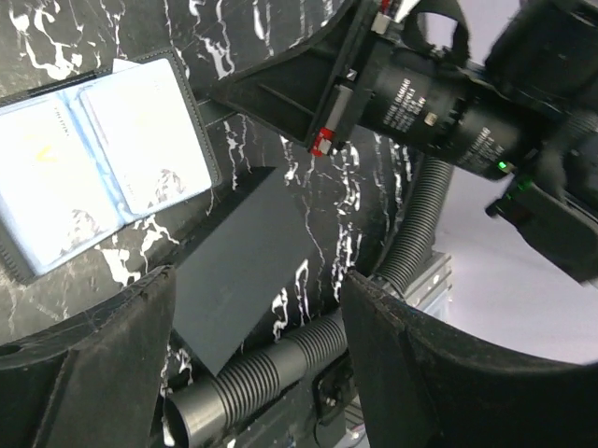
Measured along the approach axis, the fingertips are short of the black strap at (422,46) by 156mm.
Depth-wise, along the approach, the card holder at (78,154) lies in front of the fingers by 118mm.
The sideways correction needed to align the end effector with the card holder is 115mm to the left.
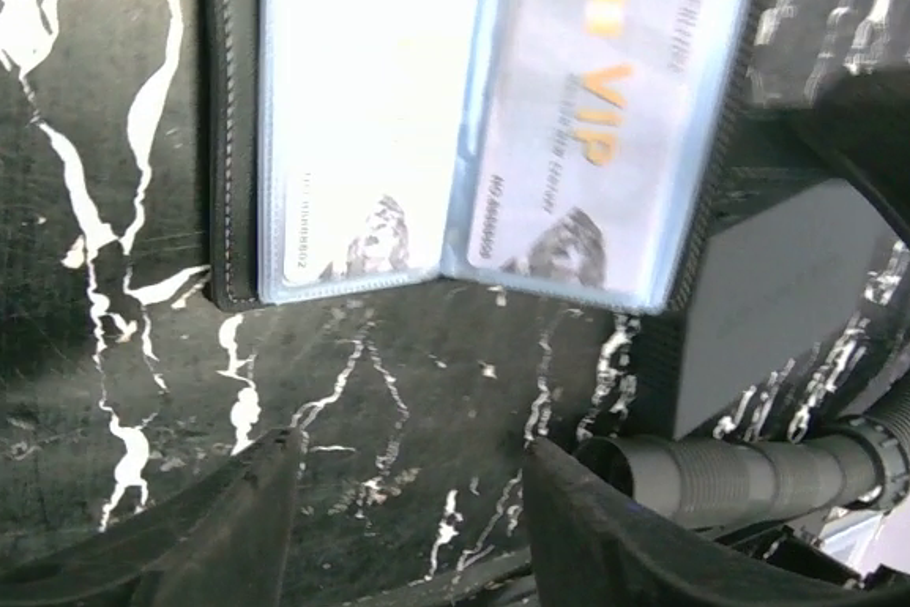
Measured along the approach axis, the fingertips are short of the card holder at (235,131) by 70mm.
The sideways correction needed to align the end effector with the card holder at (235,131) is 42mm to the left.
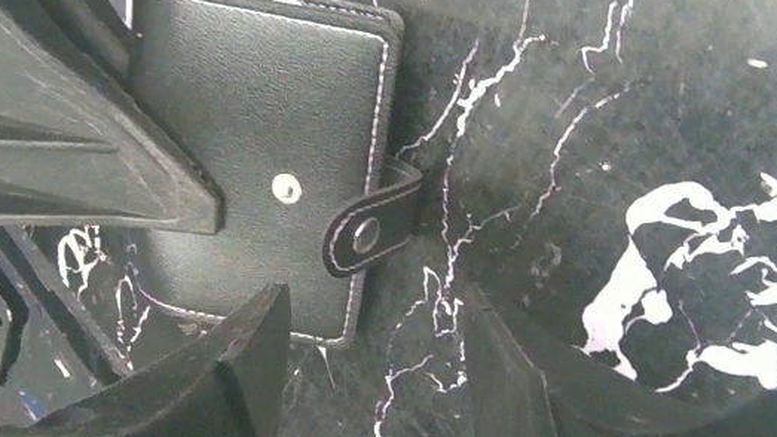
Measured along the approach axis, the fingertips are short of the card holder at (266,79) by 51mm.
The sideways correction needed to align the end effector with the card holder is 27mm to the left.
